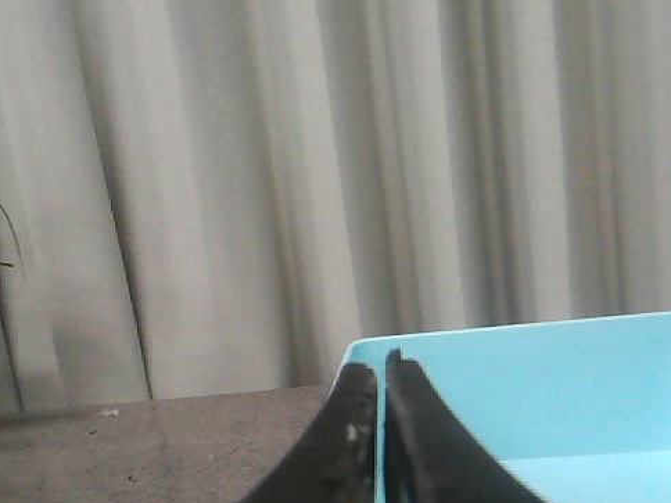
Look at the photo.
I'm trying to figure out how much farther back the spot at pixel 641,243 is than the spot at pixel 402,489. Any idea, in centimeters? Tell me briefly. The gap is 56.4 centimeters.
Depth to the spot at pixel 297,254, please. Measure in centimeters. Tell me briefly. It's 71.0 centimeters away.
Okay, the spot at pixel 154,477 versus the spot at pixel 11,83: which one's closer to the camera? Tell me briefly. I'd say the spot at pixel 154,477.
